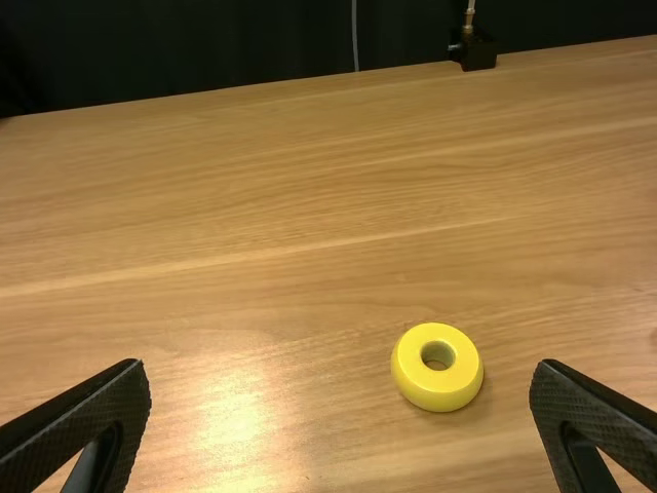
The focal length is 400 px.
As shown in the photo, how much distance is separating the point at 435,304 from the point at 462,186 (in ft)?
0.452

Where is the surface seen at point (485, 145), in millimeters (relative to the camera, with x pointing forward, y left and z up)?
(403, -154, 100)

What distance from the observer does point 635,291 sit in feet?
0.842

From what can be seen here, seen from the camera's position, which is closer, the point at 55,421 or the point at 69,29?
the point at 55,421

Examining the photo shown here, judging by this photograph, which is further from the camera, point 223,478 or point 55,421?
point 223,478

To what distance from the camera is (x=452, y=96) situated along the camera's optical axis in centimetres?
49.2

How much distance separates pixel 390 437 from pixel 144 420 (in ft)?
0.502

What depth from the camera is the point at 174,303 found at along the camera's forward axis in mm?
280

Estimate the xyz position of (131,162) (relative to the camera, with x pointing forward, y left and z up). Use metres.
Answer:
(0.431, 0.216, 0.088)

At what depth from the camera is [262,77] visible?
0.586m

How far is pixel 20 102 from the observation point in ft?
1.843

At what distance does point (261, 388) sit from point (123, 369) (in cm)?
16.3

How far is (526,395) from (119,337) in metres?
0.248

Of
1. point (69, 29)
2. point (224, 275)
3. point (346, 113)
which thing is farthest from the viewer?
point (69, 29)

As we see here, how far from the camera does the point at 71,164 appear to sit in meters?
0.440

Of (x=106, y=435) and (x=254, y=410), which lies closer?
(x=106, y=435)

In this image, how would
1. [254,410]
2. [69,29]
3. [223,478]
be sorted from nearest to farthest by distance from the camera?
[223,478] → [254,410] → [69,29]

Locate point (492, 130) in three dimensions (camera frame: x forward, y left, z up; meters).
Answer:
(0.423, -0.169, 0.120)

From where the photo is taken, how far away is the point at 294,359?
9.43 inches

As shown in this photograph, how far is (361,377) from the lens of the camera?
0.228 meters

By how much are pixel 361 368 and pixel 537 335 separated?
0.107 metres

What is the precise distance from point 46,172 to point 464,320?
0.451 meters

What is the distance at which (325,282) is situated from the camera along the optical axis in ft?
0.928
